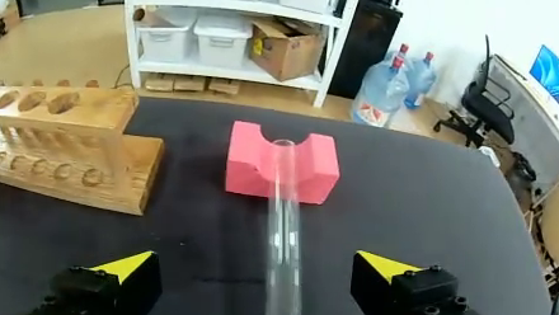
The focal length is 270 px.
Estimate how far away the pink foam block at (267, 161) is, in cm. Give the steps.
Actual span ≈ 8.0 cm
Edges: (228, 156), (339, 172)
Span in the image = √((339 - 228)² + (172 - 156)²) = 112 px
Depth = focal length · actual span / span in the image = 270 · 8.0 / 112 = 19.3 cm
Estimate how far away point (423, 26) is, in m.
1.558
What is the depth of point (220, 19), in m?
1.353
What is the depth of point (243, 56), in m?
1.527
